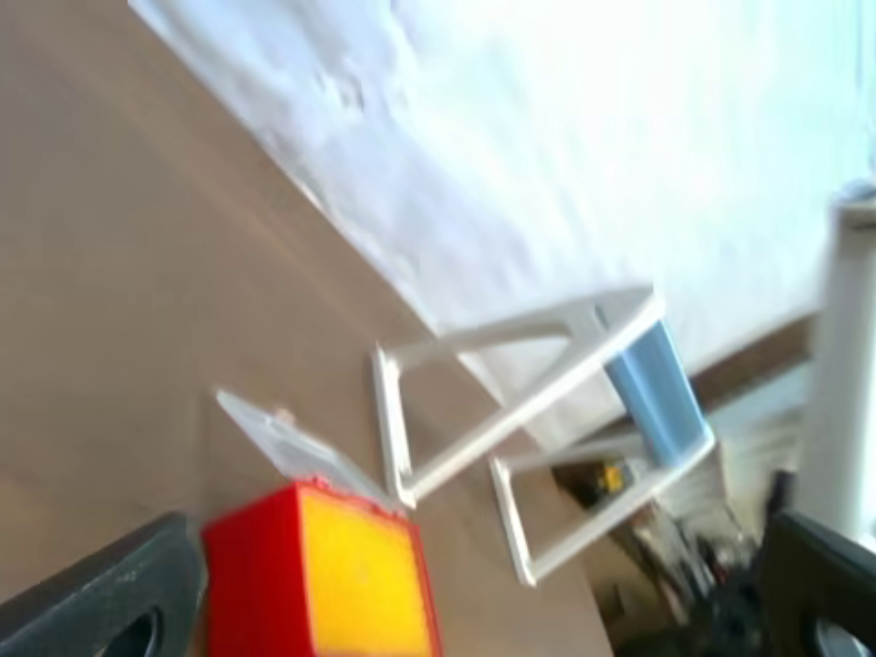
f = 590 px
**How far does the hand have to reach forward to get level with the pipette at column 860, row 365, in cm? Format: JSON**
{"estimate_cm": 16.6}

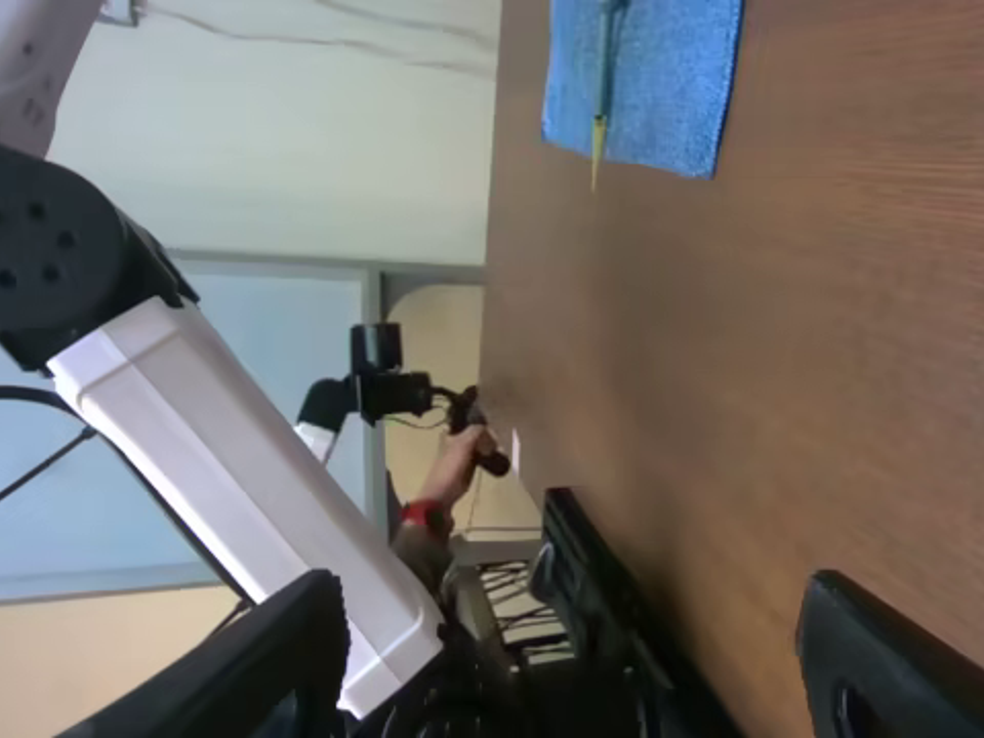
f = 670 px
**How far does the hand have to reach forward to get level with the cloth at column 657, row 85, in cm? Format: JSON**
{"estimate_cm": 36.0}

